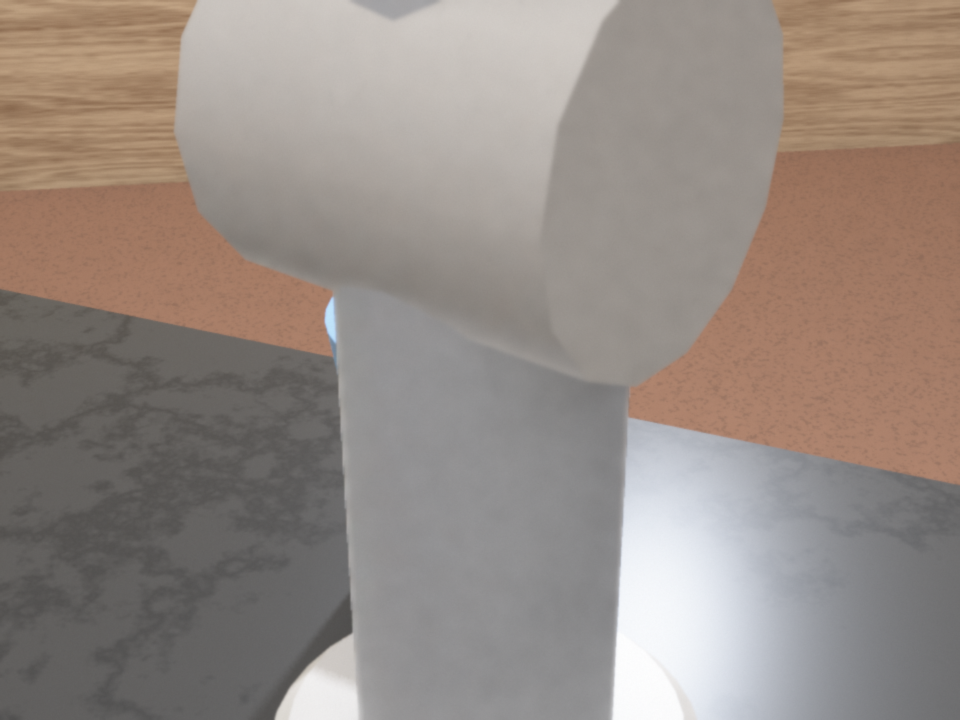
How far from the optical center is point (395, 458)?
23.6 cm

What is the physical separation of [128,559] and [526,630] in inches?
7.36

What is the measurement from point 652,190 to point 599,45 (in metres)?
0.029

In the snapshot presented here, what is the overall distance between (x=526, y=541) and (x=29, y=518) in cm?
23.0

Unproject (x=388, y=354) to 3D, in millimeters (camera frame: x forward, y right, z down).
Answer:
(227, -15, -1)

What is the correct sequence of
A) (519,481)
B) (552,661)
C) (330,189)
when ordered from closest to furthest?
(330,189)
(519,481)
(552,661)

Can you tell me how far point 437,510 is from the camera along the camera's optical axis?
0.778ft

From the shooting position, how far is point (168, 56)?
3.058m

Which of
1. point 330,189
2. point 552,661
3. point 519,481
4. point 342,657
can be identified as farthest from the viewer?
point 342,657

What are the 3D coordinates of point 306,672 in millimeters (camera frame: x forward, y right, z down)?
(306, -38, 68)

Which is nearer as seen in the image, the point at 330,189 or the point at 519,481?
the point at 330,189

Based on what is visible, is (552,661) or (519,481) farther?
(552,661)

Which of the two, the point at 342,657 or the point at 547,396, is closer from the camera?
the point at 547,396

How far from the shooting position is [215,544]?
40.6 centimetres

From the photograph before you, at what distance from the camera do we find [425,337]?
22.3 cm

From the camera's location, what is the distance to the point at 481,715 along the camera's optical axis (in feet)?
0.842

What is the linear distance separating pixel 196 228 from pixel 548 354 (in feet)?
9.241

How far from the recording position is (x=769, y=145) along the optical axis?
0.234 metres

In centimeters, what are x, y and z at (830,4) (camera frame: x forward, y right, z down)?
(320.2, 80.0, -81.1)

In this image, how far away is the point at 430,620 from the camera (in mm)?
249

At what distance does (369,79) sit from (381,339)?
0.045 metres

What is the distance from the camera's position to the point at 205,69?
0.221 meters

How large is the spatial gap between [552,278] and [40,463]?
0.979ft
